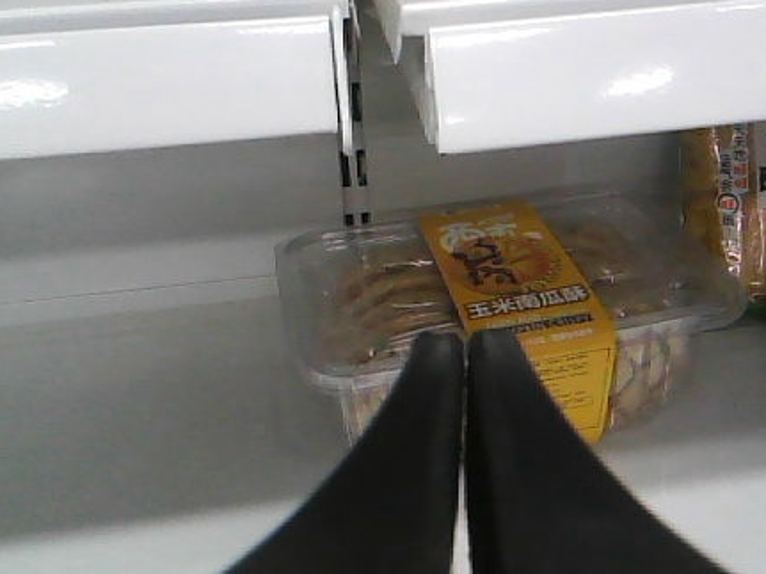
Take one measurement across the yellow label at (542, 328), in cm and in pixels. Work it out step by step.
True size ≈ 15.0 cm
Opposite edges: (460, 212), (605, 418)
Apparent size = sqrt((605 - 460)^2 + (418 - 212)^2) = 252 px
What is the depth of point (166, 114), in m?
0.209
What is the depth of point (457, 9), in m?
0.200
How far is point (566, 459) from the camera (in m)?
0.084
